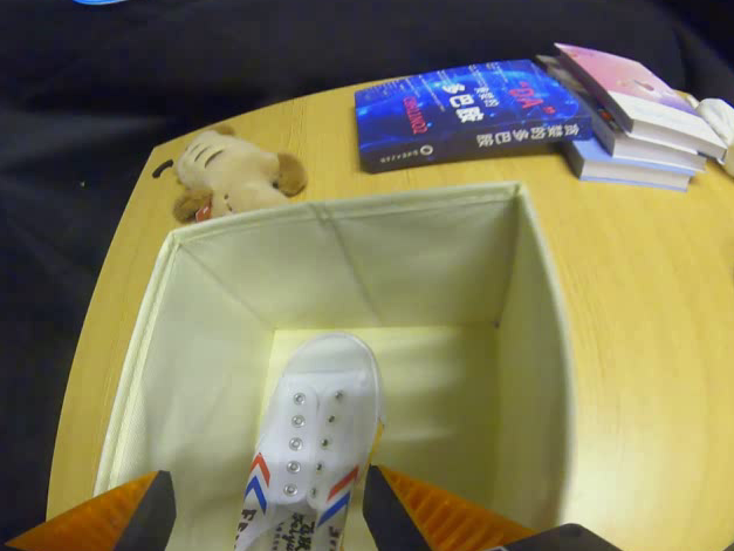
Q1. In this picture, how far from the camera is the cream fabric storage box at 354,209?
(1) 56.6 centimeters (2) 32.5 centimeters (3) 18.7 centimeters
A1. 3

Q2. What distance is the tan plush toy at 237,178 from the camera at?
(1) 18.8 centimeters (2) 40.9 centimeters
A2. 2

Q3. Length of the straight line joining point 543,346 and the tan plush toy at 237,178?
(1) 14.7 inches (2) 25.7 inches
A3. 1

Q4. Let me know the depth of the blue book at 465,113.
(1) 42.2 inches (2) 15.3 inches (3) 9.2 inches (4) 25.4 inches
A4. 2

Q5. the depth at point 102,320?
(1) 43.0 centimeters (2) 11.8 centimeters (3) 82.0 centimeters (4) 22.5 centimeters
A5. 1

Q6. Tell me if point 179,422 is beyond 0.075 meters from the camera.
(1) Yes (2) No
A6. 1

